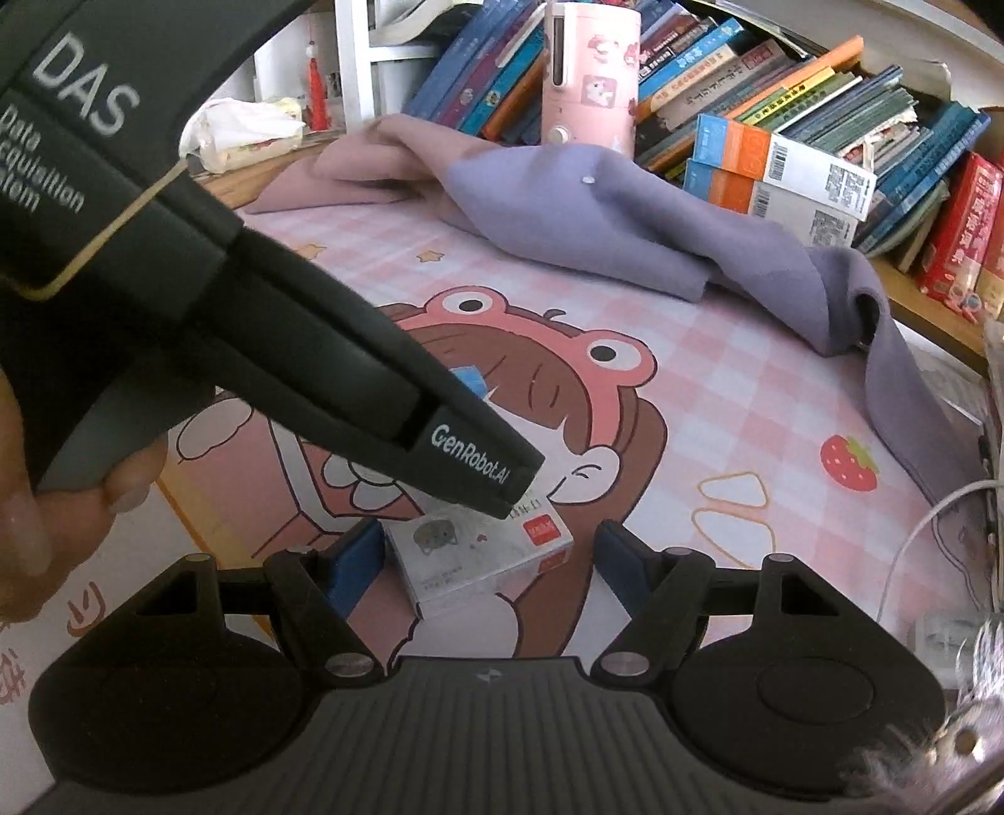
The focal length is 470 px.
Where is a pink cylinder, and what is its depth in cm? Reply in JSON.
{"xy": [590, 41], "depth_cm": 26.8}
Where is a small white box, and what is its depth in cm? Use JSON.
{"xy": [455, 555], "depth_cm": 14.1}
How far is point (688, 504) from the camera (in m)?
0.170
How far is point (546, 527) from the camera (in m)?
0.148
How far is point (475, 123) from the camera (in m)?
0.468
